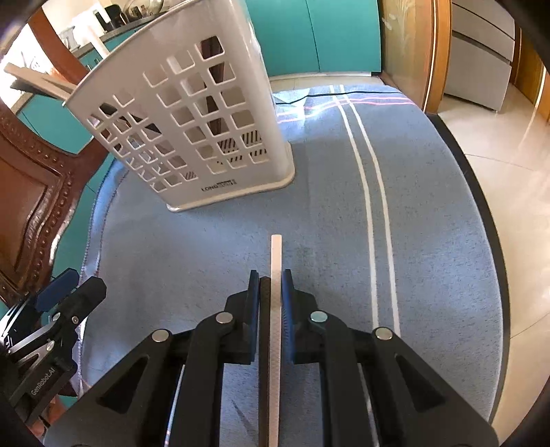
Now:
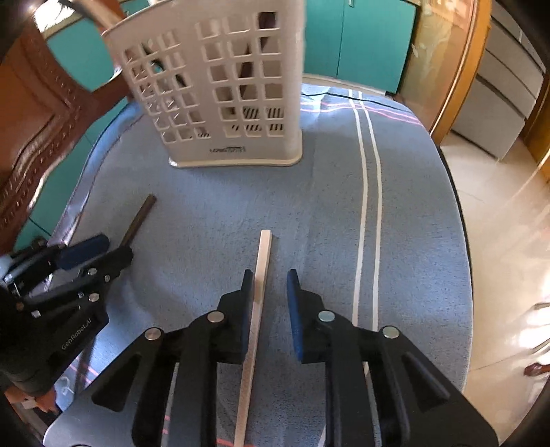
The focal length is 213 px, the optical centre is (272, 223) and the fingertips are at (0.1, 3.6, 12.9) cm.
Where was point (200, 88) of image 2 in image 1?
[170, 135]
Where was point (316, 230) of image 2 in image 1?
[324, 252]
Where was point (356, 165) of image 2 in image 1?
[353, 169]
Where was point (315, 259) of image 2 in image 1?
[327, 283]
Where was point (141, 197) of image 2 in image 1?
[149, 246]
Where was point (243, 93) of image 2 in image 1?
[214, 129]
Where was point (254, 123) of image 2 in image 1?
[235, 155]
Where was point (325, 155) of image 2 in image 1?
[318, 166]
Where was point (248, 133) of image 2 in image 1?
[232, 165]
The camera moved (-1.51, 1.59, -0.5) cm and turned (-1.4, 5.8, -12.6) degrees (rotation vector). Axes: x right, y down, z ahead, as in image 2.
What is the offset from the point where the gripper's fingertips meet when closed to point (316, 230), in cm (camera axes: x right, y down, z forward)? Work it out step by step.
Same point in image 1: (324, 252)
Lens distortion: small
Without the rotation = (324, 252) rotated by (1.4, -5.8, 12.6) degrees = (295, 254)
Parallax in y = 254 − 230 = 24 px
Pixels from centre = 254 − 223 = 31 px
Depth = (focal length × move down − pixels from centre × move ahead) ÷ parallax = (213 × 1.59 − 31 × (-0.5)) ÷ 24 = (338.67 − (-15.5)) ÷ 24 = 354.17 ÷ 24 = 14.8 cm
Right of the camera = (x − centre x) × depth ÷ focal length = (316 − 272) × 14.8 ÷ 213 = 3.1 cm
Down from the camera = (y − centre y) × depth ÷ focal length = (230 − 223) × 14.8 ÷ 213 = 0.5 cm
Offset = (right, down, depth) − fingertips = (3.1, 0.5, 14.8) − (0.1, 3.6, 12.9) = (3.0, -3.1, 1.9) cm
Between the fingers? no
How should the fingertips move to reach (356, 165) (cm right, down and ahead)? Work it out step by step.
Same point in image 1: (353, 169)
Lens distortion: too large to triangulate
Depth by eye ≈ 16.6 cm
Right of the camera ≈ 7.2 cm
Down from the camera ≈ -5.0 cm
Offset = (right, down, depth) − fingertips = (7.2, -5.0, 16.6) − (0.1, 3.6, 12.9) = (7.1, -8.6, 3.7) cm
Between the fingers? no
